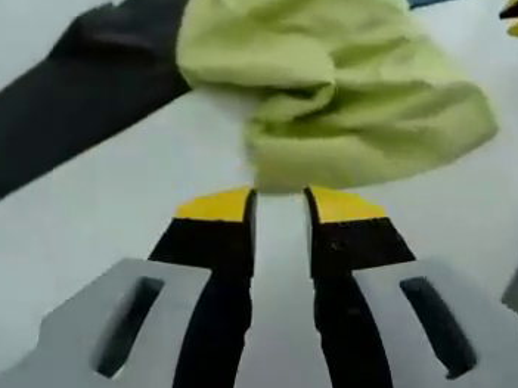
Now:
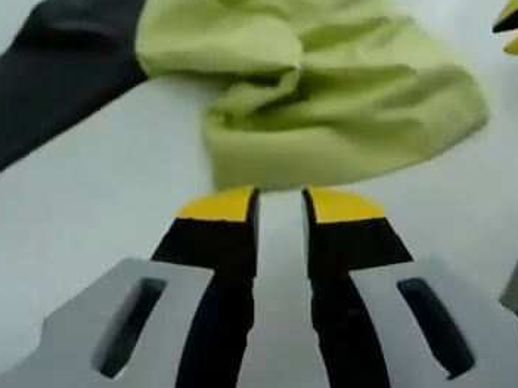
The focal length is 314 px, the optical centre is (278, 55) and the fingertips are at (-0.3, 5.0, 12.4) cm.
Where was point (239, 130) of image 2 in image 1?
[278, 138]
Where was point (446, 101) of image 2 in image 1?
[458, 113]
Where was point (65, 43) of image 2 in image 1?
[105, 54]
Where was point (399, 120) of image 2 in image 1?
[417, 130]
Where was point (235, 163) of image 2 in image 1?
[275, 167]
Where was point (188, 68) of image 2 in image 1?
[229, 81]
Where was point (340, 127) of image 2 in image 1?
[366, 136]
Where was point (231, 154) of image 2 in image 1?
[272, 160]
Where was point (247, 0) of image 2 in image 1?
[280, 19]
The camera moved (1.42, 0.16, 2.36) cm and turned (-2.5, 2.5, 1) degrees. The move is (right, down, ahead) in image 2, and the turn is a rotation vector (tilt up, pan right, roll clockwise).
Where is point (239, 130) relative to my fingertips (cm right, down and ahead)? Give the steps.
Same point in image 1: (278, 138)
Lens distortion: small
Corrected for the turn = (278, 138) rotated by (2.5, -2.5, -1) degrees = (266, 124)
Shift in x = 266 - 239 = 27 px
Pixels from centre = 266 - 278 = -12 px
Depth = (focal length × move right - pixels from centre × move ahead) / shift = (314 × 1.42 - (-12) × 2.36) / 27 = (445.88 - (-28.32)) / 27 = 474.2 / 27 = 17.6 cm
Right of the camera = (x - centre x) × depth / focal length = (239 - 278) × 17.6 / 314 = -2.2 cm
Down from the camera = (y - centre y) × depth / focal length = (130 - 55) × 17.6 / 314 = 4.2 cm
Offset = (right, down, depth) - fingertips = (-2.2, 4.2, 17.6) - (-0.3, 5.0, 12.4) = (-1.9, -0.8, 5.2) cm
Between the fingers? no
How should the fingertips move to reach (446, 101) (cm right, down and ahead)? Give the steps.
Same point in image 1: (458, 113)
Lens distortion: too large to triangulate
Depth by eye ≈ 19.1 cm
Right of the camera ≈ 11.5 cm
Down from the camera ≈ 3.1 cm
Offset = (right, down, depth) - fingertips = (11.5, 3.1, 19.1) - (-0.3, 5.0, 12.4) = (11.8, -1.9, 6.7) cm
Between the fingers? no
